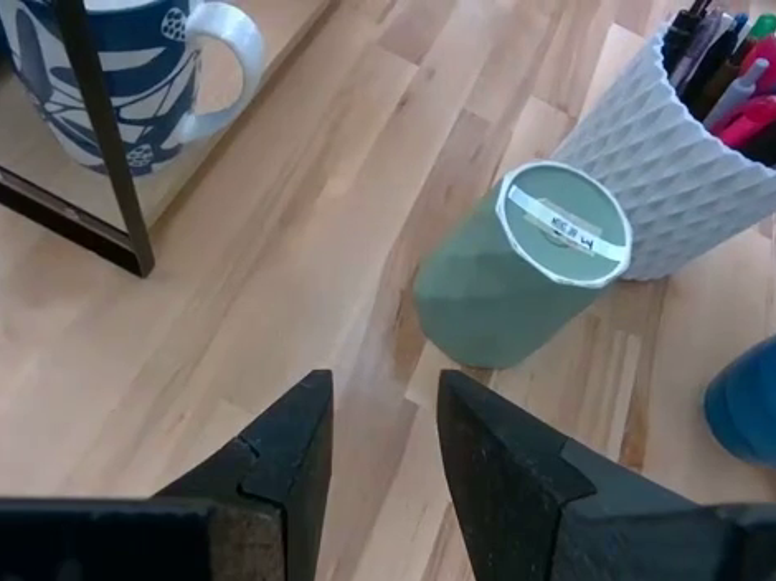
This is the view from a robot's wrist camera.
> Along the gripper's forward direction, how far do the fingertips have left to the blue-and-white patterned mug at pixel [147, 32]? Give it in cm. Digits only.
11.5
> How far ahead of the fingertips is the green mug at pixel [532, 256], measured along the gripper's pointing direction? Give it in cm. Digits only.
14.3
> How far past the fingertips, in the pointing direction, is the pen cup at pixel [694, 192]? Give it in cm. Digits only.
19.0
> How much should the hand move in the plane normal to the approach direction to point right at the blue-and-white patterned mug at pixel [147, 32]? Give it in cm. Digits only. Use signs: + is right and up.
-8.1, +8.1
